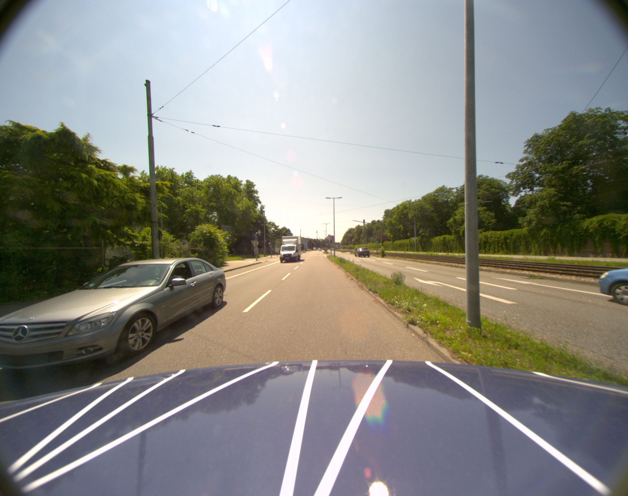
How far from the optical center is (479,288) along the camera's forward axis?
26.9 feet

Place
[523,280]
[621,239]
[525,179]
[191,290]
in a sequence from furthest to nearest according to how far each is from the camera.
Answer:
[525,179], [621,239], [523,280], [191,290]

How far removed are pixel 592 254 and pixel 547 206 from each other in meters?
5.41

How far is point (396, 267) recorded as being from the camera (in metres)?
16.4

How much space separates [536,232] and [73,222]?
35967 millimetres

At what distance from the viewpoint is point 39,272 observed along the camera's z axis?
747cm

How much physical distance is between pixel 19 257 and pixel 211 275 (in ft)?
21.6

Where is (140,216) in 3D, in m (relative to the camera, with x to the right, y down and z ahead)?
(-9.44, -1.82, 11.90)

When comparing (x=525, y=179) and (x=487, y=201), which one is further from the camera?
(x=487, y=201)

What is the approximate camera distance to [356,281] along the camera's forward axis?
984cm

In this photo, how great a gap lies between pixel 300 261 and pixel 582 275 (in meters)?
23.9

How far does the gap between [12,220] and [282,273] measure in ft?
37.9

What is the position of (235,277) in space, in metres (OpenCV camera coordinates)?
(-5.18, 1.76, 14.24)

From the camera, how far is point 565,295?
6872mm

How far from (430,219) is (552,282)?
39.1 m

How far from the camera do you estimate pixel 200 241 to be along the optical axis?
19165mm

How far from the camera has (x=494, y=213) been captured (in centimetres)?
3635

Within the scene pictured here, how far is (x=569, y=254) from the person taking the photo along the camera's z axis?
20.0m

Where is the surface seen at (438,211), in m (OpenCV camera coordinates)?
(28.10, -8.99, 50.26)

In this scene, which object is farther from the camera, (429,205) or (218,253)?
(429,205)

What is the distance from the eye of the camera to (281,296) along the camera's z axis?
798 centimetres

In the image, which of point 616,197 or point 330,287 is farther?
point 616,197

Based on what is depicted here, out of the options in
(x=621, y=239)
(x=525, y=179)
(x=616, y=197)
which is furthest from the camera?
(x=525, y=179)
